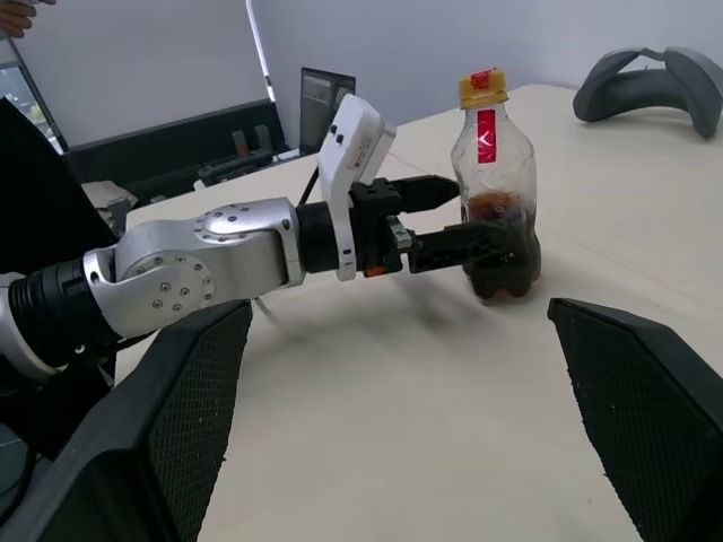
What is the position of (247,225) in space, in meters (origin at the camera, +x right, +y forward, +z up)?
(-0.067, 0.269, 0.030)

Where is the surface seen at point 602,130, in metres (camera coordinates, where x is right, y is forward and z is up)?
(0.328, 0.586, 0.194)

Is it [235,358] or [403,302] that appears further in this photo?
[403,302]

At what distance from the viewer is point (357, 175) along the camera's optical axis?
0.900 feet

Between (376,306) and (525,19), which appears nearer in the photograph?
(376,306)

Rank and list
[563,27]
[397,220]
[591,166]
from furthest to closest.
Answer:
[563,27], [591,166], [397,220]

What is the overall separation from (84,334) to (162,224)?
79mm

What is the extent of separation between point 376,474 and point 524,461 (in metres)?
0.078

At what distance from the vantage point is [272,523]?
0.226m

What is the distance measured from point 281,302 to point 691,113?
509 mm

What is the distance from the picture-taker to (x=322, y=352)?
0.325m

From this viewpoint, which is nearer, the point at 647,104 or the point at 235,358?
the point at 235,358

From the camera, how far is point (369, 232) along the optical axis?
29.2cm

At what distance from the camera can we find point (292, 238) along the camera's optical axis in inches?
10.84

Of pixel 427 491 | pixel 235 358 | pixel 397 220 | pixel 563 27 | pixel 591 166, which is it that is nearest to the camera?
pixel 235 358

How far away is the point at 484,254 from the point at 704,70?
0.386 meters

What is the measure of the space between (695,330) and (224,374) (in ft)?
1.007

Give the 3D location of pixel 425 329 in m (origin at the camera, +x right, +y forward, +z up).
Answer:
(0.049, 0.326, -0.040)

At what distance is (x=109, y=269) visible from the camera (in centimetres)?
25.6

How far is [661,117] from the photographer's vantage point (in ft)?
1.909

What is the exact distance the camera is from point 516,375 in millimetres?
276

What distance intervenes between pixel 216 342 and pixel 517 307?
284mm

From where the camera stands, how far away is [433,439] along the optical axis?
250 mm
